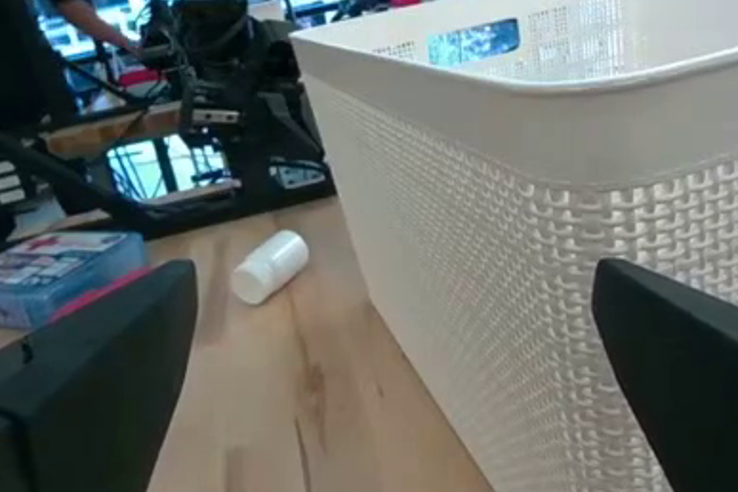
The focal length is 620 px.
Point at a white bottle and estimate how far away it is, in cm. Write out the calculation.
Position in the image: (277, 260)
Edges: (236, 295), (304, 240)
Span in the image = √((304 − 236)² + (295 − 240)²) = 87 px
Real span ≈ 8.0 cm
Depth = focal length × real span / span in the image = 620 × 8.0 / 87 = 57.0 cm
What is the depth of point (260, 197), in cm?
76.4
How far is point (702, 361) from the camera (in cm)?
8.0
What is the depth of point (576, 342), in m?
0.165
